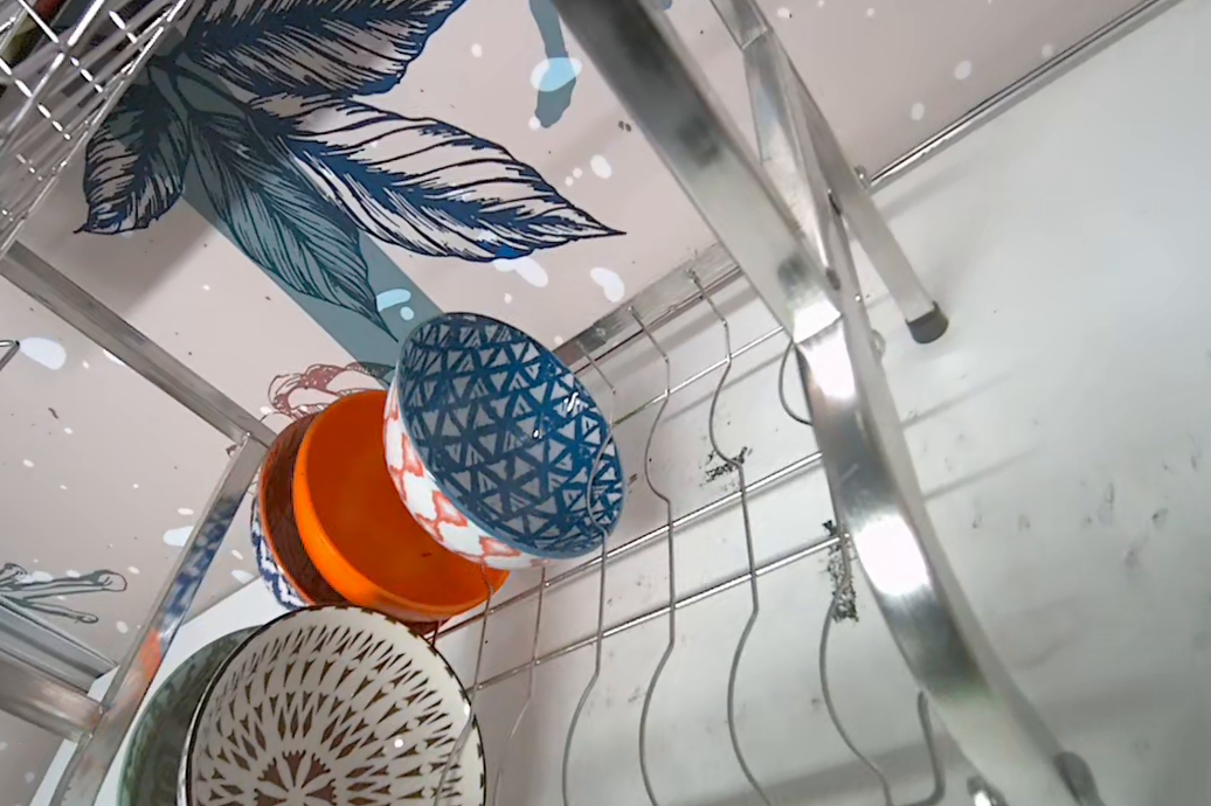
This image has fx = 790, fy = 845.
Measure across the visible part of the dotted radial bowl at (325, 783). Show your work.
True span: about 11.0 cm
Opposite edges: (177, 788), (484, 788)
Span in pixels = 484 - 177 = 307 px
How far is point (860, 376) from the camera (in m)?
0.150
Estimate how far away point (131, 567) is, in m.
0.786
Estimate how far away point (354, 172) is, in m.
0.517
